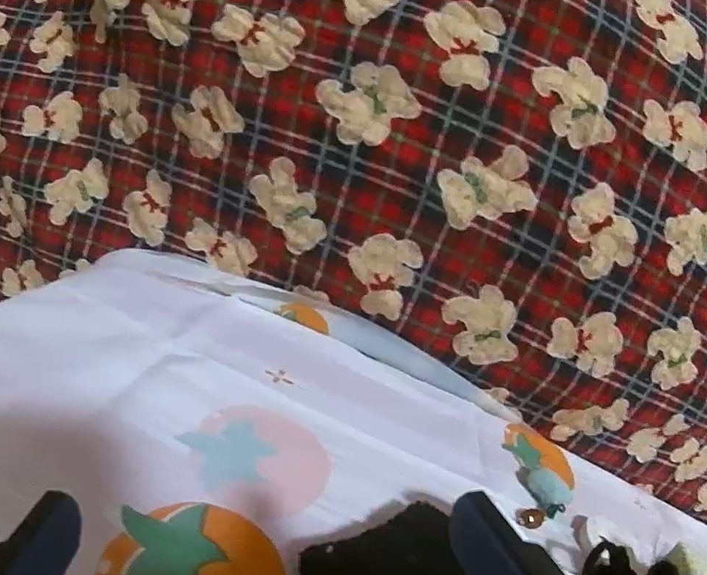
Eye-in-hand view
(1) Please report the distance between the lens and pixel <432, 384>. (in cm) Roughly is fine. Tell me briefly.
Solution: The estimated depth of pixel <432, 384> from the camera is 40 cm.
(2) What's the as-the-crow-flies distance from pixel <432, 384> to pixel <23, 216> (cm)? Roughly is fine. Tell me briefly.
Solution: Measured point to point, pixel <432, 384> and pixel <23, 216> are 48 cm apart.
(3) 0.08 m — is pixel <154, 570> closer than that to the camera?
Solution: no
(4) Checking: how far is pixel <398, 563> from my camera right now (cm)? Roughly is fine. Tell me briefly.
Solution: Pixel <398, 563> has a depth from the camera of 17 cm.
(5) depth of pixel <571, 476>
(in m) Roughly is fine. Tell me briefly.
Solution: From the viewpoint of this photo, pixel <571, 476> is 0.37 m away.
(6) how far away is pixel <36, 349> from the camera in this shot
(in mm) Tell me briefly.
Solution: Measured from the camera, pixel <36, 349> is 218 mm away.
